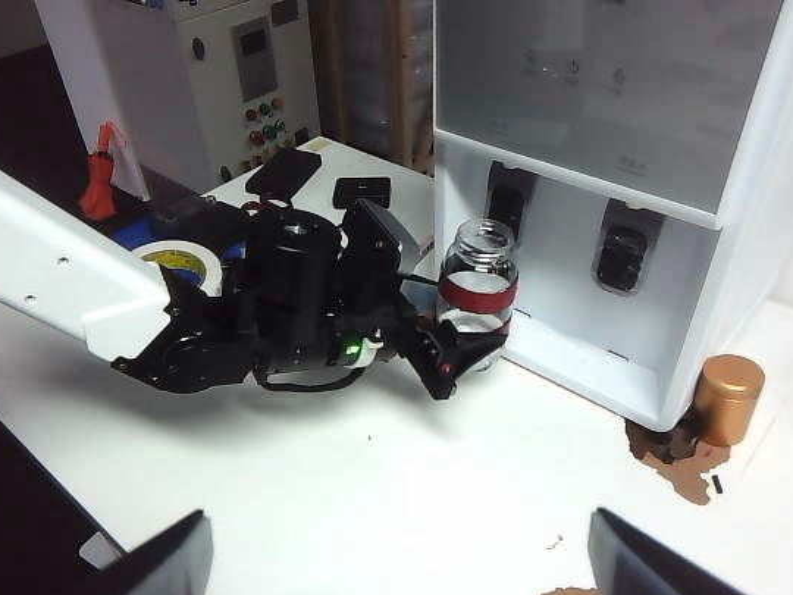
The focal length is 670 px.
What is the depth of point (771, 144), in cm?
39.8
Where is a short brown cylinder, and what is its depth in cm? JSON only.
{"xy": [729, 388], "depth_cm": 53.0}
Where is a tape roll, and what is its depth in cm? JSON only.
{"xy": [191, 260], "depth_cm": 73.6}
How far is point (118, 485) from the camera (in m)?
0.568
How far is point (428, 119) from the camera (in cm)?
238.7
